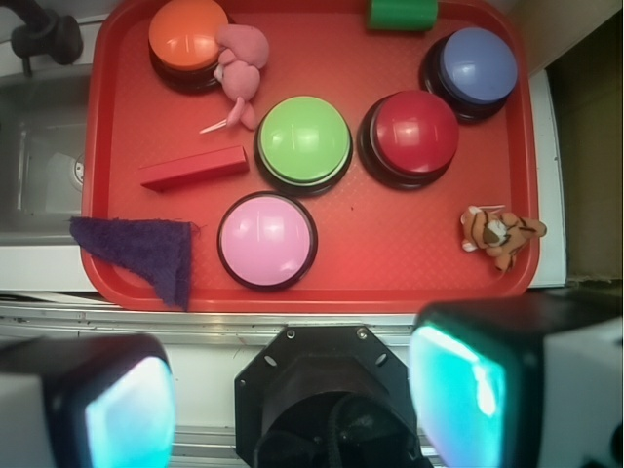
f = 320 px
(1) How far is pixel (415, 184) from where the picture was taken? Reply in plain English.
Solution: The range from the camera to pixel (415, 184) is 0.282 m.
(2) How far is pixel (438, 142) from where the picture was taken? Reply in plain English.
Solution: The range from the camera to pixel (438, 142) is 0.263 m.
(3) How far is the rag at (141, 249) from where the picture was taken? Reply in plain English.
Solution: The range from the camera to the rag at (141, 249) is 0.265 m.
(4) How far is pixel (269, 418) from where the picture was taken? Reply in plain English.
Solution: The range from the camera to pixel (269, 418) is 0.213 m.
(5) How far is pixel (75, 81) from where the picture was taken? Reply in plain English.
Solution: The range from the camera to pixel (75, 81) is 0.306 m.
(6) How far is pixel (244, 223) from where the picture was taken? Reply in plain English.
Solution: The range from the camera to pixel (244, 223) is 0.253 m.
